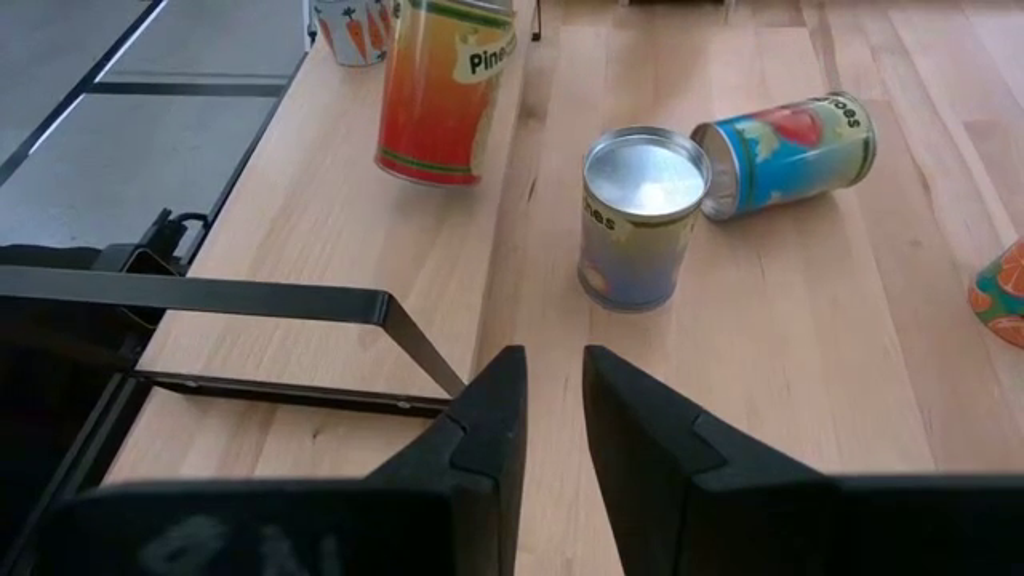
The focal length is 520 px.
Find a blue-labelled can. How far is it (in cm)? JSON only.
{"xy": [645, 162], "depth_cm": 28.4}
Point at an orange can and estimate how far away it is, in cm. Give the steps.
Pixel: (453, 45)
Edge pixels: (386, 83), (495, 98)
Span in the image = √((495 - 386)² + (98 - 83)²) = 110 px
Physical span ≈ 6.1 cm
Depth = focal length · physical span / span in the image = 520 · 6.1 / 110 = 28.8 cm
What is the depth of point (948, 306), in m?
0.326
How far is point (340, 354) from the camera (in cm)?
29.3
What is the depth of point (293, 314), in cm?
15.1
